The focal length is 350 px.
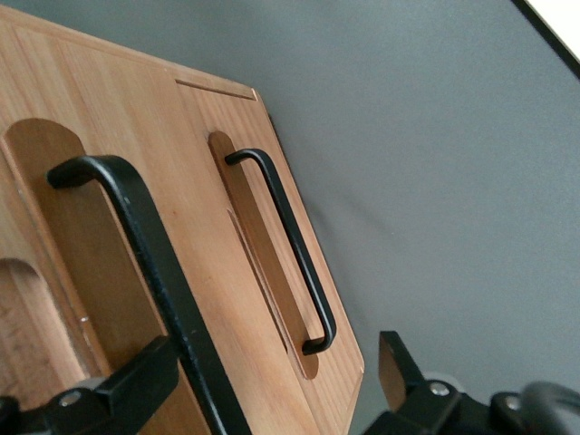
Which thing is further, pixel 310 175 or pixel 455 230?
pixel 310 175

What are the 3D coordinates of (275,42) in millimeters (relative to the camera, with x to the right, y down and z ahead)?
(-19, -186, 367)

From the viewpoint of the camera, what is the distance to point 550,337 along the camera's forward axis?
33.8cm

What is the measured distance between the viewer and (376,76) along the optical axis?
1.119 feet

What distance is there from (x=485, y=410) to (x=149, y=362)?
0.344 ft

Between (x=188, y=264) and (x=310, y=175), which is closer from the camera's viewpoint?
(x=188, y=264)

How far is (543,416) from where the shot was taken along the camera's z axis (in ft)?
0.277

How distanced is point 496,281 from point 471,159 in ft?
0.404

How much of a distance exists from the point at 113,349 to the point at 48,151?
77 millimetres

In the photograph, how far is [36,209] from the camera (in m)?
0.117

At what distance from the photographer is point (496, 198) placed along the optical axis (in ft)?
1.077

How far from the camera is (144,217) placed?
12.2 centimetres

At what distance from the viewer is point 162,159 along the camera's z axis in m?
0.196

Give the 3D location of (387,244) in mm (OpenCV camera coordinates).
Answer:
(99, 28, 372)

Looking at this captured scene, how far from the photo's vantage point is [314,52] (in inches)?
14.02

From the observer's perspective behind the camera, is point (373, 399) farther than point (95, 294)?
Yes

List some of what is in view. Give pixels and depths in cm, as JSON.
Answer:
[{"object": "like handle", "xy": [296, 238], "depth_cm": 25.6}]

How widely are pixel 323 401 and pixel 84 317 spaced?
0.219 meters
